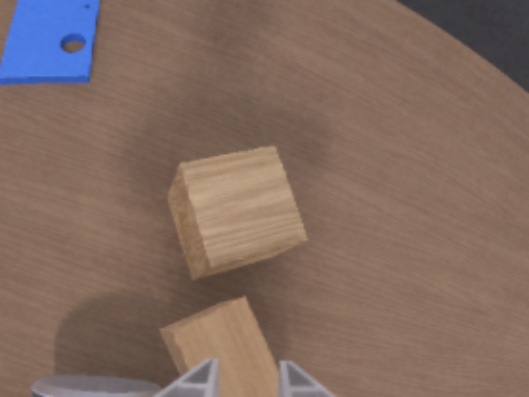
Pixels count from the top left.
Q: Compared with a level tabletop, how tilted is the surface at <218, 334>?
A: About 0°
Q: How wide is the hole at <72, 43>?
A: About 2.0 centimeters
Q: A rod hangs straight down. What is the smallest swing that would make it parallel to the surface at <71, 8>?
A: About 90°
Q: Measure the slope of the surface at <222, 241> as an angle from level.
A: About 0°
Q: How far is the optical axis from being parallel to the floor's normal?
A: About 27°
